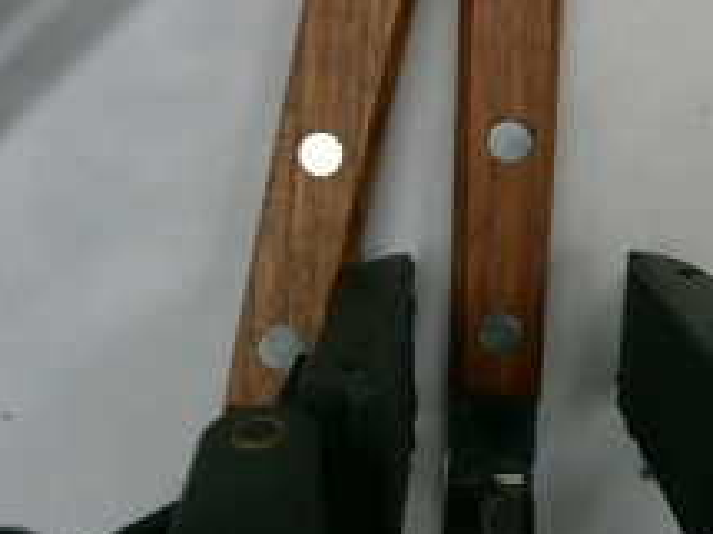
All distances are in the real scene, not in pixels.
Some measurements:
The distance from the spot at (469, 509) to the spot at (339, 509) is 0.024 meters.
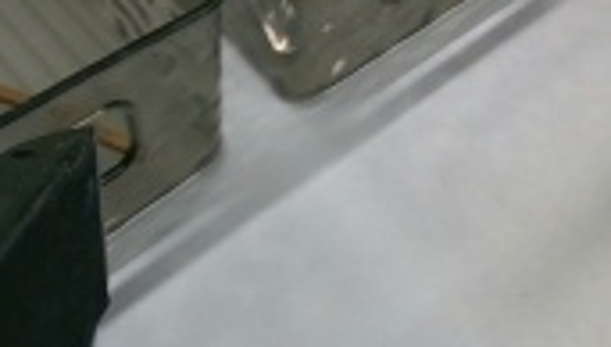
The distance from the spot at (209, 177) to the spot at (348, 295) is 0.059 meters.
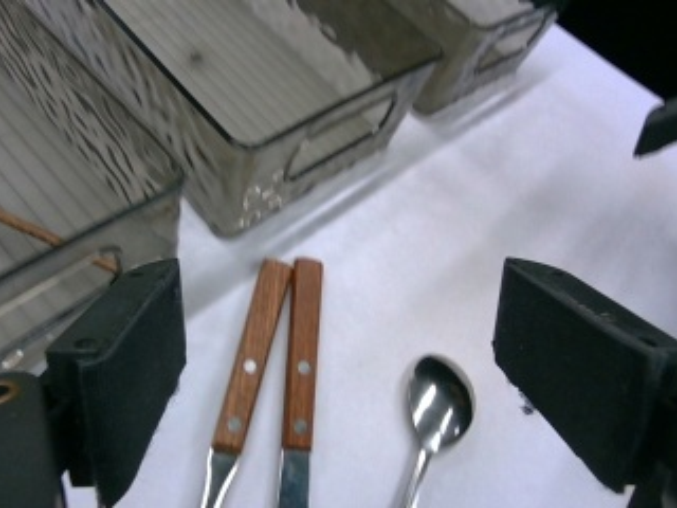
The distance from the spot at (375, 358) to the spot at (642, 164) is 0.327 meters.
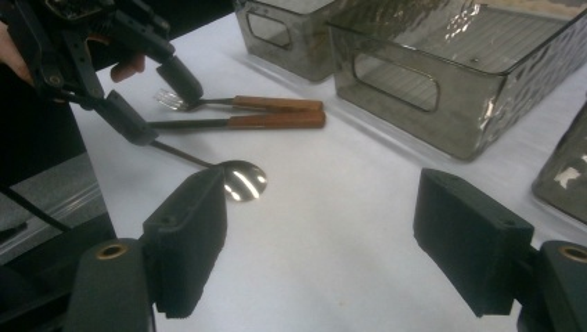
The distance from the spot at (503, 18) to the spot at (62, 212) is 1.488 meters.
